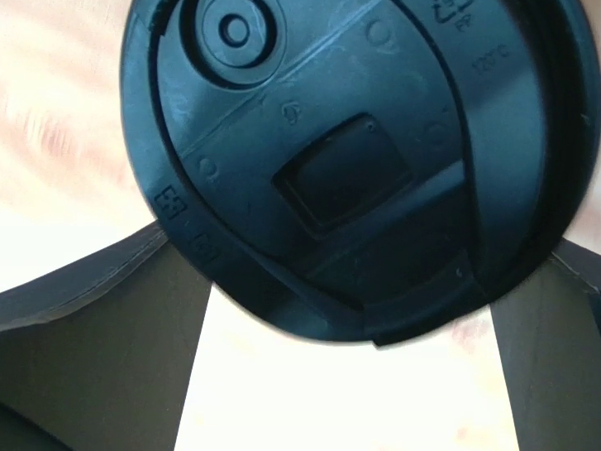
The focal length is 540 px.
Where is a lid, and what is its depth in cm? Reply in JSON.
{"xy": [360, 71], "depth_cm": 7.9}
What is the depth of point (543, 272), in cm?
9.8
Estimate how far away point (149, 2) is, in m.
0.083
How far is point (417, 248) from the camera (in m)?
0.085
